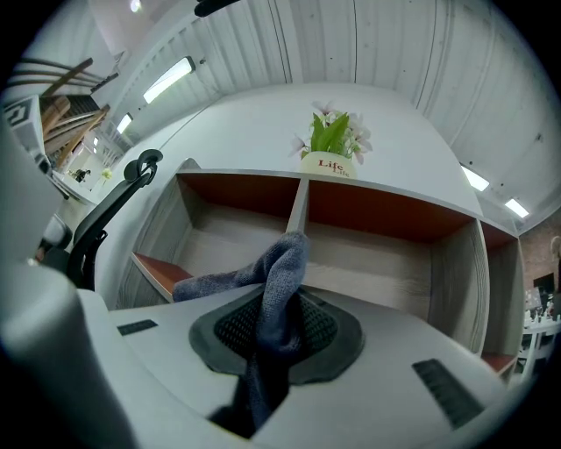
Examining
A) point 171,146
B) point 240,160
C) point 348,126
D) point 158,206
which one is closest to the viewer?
point 348,126

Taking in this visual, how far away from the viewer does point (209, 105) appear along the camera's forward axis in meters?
1.154

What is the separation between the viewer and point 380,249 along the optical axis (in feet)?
0.739

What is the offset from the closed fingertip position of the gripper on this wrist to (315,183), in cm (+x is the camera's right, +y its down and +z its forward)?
(5.3, -10.3, 6.6)

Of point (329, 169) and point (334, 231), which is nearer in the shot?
point (329, 169)

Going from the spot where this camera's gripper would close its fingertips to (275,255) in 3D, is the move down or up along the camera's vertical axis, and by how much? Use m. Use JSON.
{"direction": "up", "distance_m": 0.025}

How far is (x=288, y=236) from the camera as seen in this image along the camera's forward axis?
106 millimetres

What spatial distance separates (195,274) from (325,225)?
0.325 m

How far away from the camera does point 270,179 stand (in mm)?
192

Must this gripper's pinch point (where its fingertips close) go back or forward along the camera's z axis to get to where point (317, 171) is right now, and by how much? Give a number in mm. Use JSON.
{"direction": "forward", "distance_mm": 79}

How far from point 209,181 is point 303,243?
242mm

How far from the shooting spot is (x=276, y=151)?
1.393 feet

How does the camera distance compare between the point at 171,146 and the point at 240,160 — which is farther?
the point at 171,146

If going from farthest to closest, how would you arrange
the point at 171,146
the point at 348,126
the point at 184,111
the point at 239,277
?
the point at 184,111
the point at 171,146
the point at 348,126
the point at 239,277

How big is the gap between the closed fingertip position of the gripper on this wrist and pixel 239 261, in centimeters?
19.0

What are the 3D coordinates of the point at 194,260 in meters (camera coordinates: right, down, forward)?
(-0.222, 0.103, 0.296)

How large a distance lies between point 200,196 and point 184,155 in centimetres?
48.9

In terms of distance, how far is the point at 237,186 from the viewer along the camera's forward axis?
0.775 feet

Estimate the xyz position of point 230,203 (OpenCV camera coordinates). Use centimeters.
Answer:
(-13.2, -4.3, 32.9)

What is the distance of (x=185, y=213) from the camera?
310 millimetres

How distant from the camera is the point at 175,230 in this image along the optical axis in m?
0.288

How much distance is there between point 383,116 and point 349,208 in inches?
27.55

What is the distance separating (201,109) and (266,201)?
6.139ft

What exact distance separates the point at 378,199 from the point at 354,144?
0.410ft

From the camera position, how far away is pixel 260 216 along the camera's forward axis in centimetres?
31.5

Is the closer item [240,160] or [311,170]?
[311,170]

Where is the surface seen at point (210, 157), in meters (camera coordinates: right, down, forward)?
(-0.303, -0.273, 0.503)
